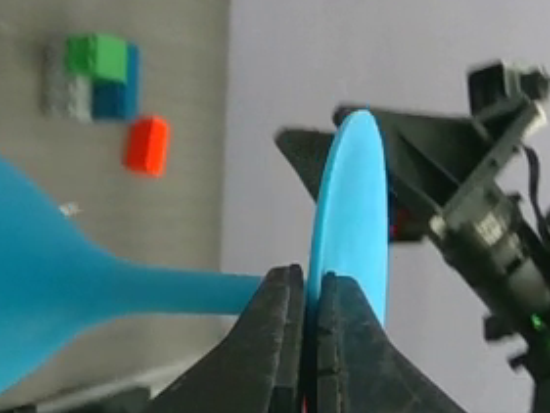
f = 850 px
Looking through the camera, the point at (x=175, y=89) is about 88 cm away.
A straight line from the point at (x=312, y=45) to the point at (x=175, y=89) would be 19 cm long.
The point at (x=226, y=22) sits 98 cm from the camera.
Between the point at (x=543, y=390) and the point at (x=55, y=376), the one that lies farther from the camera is the point at (x=55, y=376).
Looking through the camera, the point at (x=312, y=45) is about 98 cm away.
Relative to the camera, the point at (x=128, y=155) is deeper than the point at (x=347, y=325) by 70 cm.
